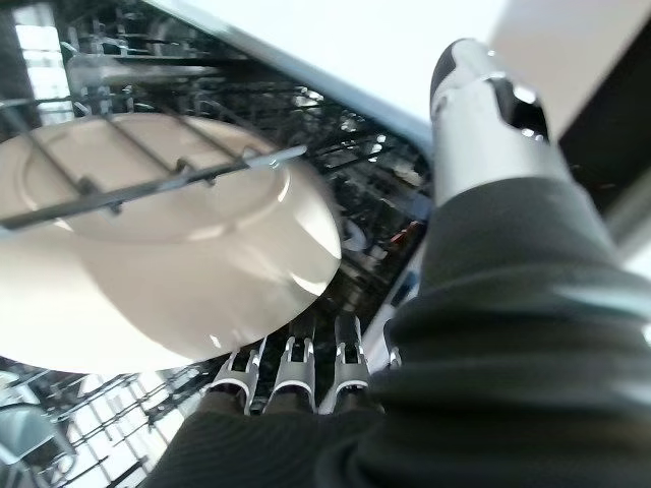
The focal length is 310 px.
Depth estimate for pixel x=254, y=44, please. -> 14.3 centimetres
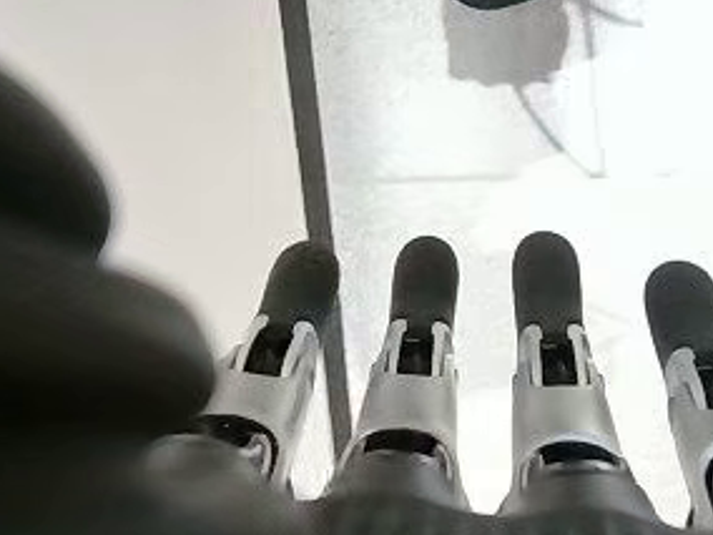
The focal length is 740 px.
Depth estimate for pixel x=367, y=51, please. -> 59.9 centimetres
